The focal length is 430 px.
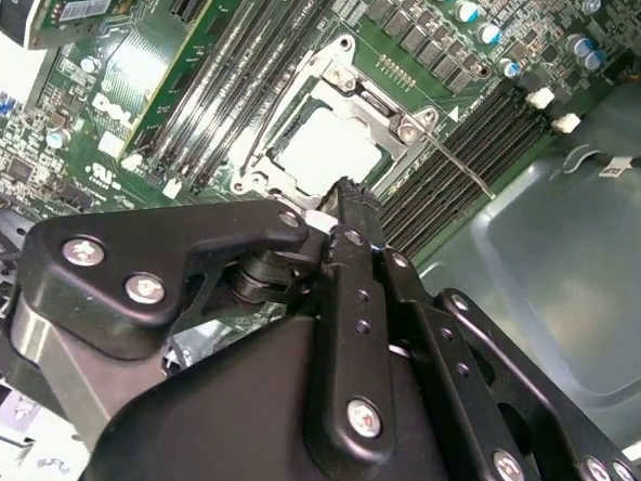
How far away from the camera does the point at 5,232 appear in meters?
0.264

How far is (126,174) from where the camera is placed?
237mm

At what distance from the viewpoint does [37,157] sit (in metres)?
0.231

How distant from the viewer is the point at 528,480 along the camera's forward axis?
0.218 ft

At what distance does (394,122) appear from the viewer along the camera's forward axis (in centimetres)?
21.9

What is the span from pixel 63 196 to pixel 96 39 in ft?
0.306

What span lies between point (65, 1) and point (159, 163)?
0.093 meters

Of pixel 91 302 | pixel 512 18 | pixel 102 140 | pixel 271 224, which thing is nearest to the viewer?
pixel 91 302

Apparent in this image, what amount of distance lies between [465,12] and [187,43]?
0.120 meters

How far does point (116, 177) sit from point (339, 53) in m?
0.139

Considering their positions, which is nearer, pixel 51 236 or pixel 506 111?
pixel 51 236

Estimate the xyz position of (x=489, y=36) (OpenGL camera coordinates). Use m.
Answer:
(0.076, 0.092, -0.190)

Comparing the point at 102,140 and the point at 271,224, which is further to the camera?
the point at 102,140

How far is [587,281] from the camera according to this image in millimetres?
174

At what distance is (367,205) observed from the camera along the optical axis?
15.4 centimetres

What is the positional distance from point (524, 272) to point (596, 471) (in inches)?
5.30

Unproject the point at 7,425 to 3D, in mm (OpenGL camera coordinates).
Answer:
(-170, -100, -232)

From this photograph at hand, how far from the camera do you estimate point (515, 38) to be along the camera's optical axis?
199 millimetres

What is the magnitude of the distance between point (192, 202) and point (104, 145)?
0.189 feet

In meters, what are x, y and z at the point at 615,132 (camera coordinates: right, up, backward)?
(0.138, 0.050, -0.199)

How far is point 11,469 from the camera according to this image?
0.250 m

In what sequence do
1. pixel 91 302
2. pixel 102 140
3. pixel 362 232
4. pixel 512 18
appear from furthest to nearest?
pixel 102 140, pixel 512 18, pixel 362 232, pixel 91 302

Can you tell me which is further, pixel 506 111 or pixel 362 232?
pixel 506 111
